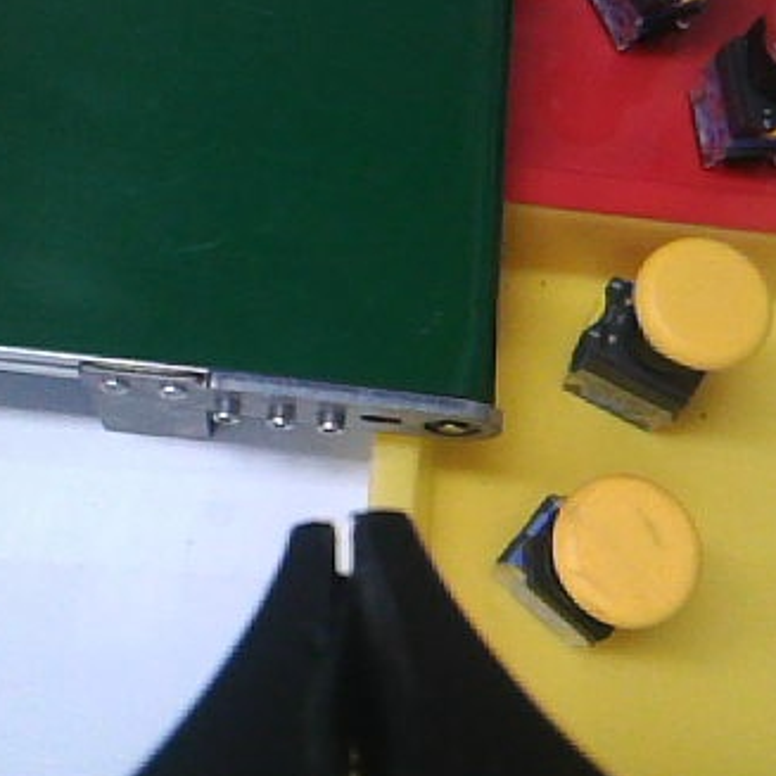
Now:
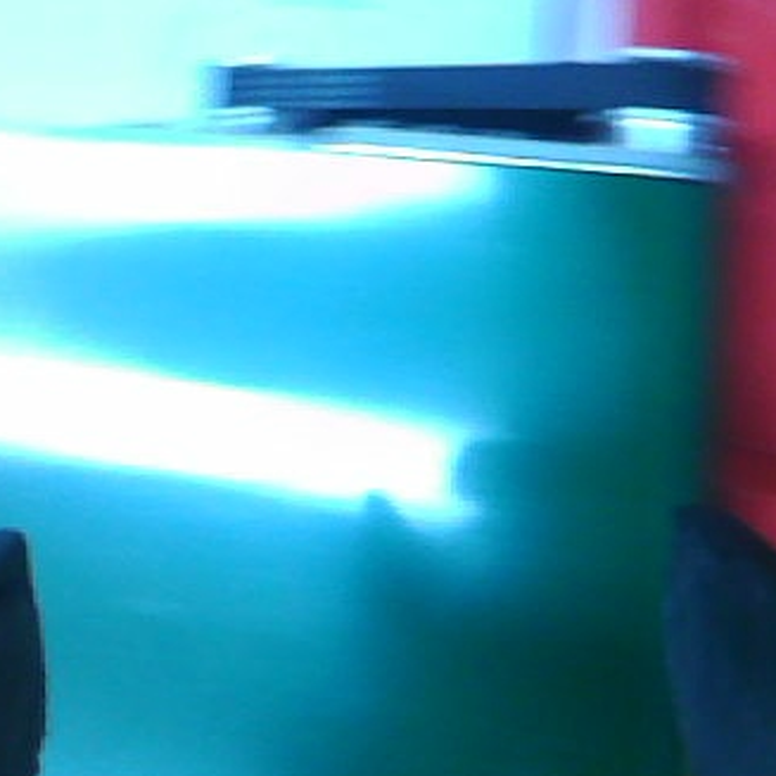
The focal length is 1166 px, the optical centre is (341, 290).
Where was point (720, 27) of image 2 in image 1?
out of view
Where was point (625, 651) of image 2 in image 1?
[461, 199]
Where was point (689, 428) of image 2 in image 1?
[493, 70]
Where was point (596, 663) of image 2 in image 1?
[444, 207]
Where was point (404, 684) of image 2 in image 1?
[318, 226]
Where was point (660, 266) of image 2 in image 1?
out of view
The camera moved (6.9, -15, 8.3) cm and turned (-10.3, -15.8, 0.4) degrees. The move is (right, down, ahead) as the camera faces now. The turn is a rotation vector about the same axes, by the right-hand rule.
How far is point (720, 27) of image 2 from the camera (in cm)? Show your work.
Same point in image 1: out of view, so can't triangulate
Depth ≈ 30.0 cm
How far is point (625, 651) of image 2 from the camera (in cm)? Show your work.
Same point in image 1: (461, 199)
Lens distortion: small
Corrected for the turn = (461, 199) rotated by (10.3, 15.8, -0.4) degrees = (814, -35)
Parallax in y = -35 - 651 = -686 px
Pixels from centre = -35 - 290 = -325 px
Depth = (focal length · move down - pixels from centre · move ahead) / parallax = (1166 · (-15) - (-325) · 8.3) / (-686) = (-17490 - (-2697.5)) / (-686) = -14792.5 / (-686) = 21.6 cm
